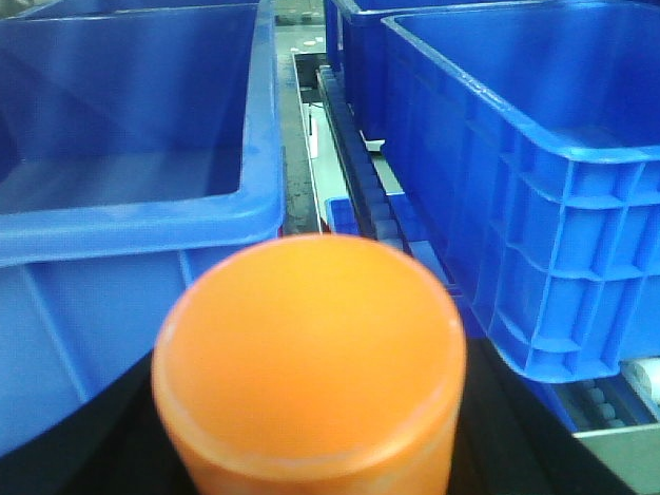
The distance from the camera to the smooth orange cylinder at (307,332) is 7.9 cm.
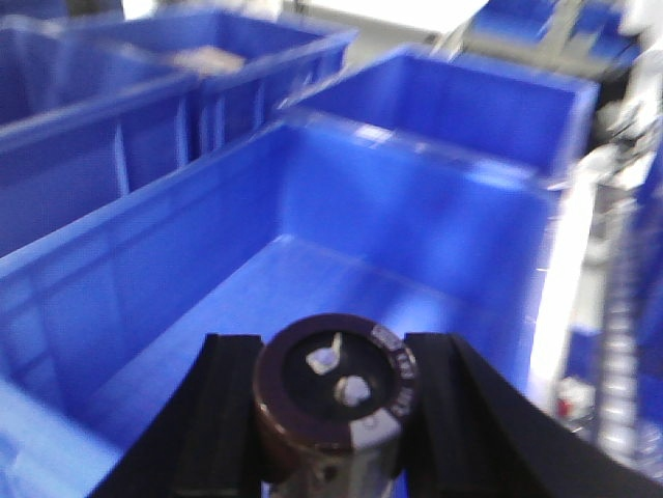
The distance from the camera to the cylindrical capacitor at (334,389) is 9.2 cm.
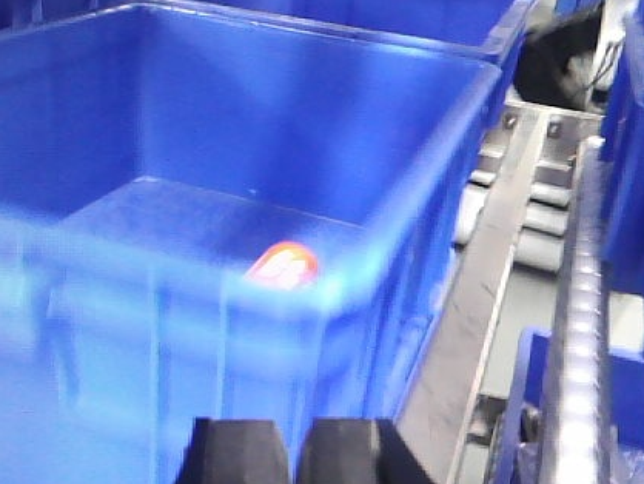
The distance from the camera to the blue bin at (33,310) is 25.4 cm.
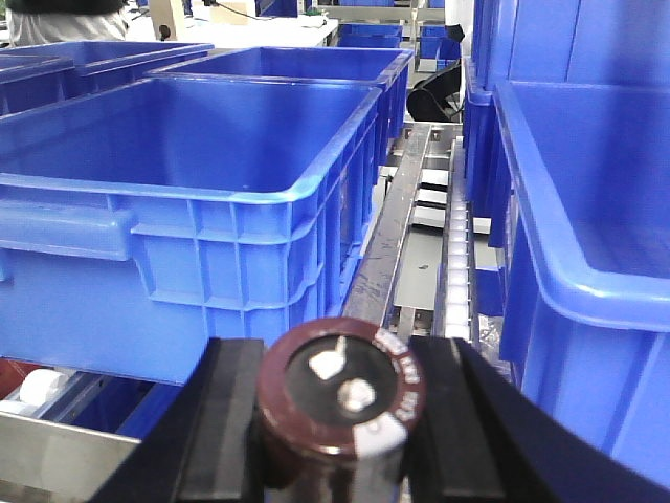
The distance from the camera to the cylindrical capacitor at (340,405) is 8.3 cm.
